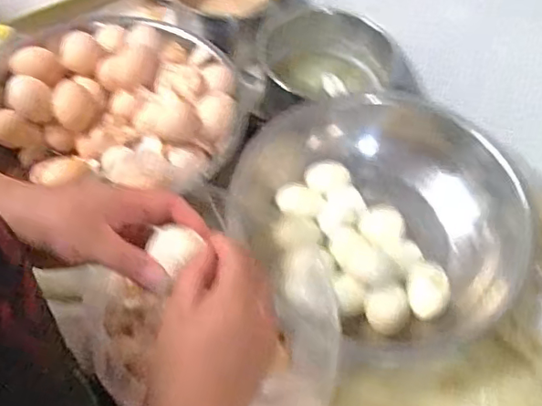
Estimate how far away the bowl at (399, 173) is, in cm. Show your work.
Opposite edges: (235, 217), (537, 217)
Real span ≈ 32.0 cm
Span in the image = 537 - 235 = 302 px
Focal length ≈ 550 px
Depth = focal length * real span / span in the image = 550 * 32.0 / 302 = 58.3 cm
